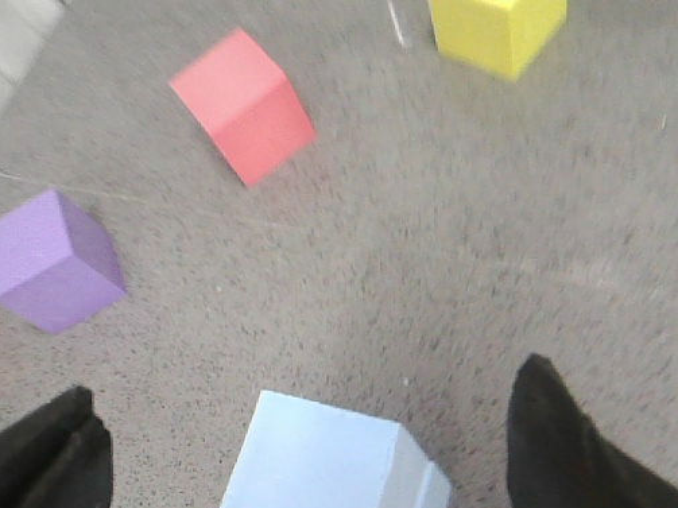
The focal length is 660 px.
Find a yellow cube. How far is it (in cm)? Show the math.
Position in the image: (494, 34)
Endpoints: (437, 40), (547, 40)
Size in the image = 547 - 437 = 110 px
Physical size: about 7.1 cm
Depth = focal length * physical size / size in the image = 660 * 7.1 / 110 = 42.6 cm
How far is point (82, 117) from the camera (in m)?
0.557
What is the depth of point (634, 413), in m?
0.326
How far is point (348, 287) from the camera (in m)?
0.406
